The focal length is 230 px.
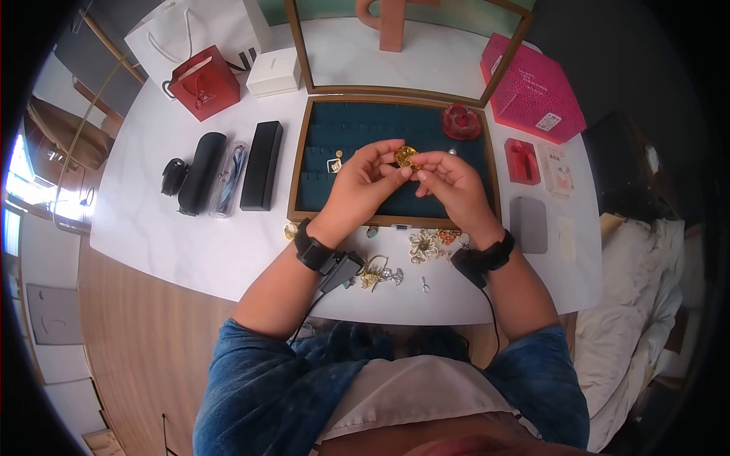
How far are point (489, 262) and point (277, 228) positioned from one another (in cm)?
34.2

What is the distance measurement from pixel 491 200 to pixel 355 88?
0.33m

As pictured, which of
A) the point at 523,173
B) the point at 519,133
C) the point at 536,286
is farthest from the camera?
the point at 519,133

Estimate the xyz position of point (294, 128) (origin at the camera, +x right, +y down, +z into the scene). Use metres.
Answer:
(-0.137, -0.194, 0.415)

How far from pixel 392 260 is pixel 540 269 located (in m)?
0.32

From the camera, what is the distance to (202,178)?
366 mm

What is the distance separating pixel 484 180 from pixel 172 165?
2.050 ft

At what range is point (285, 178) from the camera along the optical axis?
39.6 centimetres

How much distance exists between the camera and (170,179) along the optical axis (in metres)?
0.36

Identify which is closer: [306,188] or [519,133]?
[306,188]

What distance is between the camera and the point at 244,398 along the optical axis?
167mm

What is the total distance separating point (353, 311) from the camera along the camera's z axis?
351mm

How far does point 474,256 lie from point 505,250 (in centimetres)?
5.0

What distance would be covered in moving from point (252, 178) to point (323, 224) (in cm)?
17.9

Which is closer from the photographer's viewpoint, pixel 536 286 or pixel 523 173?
pixel 536 286

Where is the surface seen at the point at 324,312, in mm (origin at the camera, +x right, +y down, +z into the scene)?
(-62, 134, 349)

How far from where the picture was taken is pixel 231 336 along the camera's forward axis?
0.26 metres

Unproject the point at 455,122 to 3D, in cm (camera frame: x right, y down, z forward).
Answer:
(16.7, -19.2, 37.3)

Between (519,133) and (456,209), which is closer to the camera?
(456,209)

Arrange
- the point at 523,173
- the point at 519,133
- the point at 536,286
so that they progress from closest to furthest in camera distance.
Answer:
the point at 536,286 → the point at 523,173 → the point at 519,133

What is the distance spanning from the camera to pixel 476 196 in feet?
0.94

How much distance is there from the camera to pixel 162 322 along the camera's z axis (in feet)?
3.57

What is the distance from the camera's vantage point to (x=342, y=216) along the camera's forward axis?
285mm
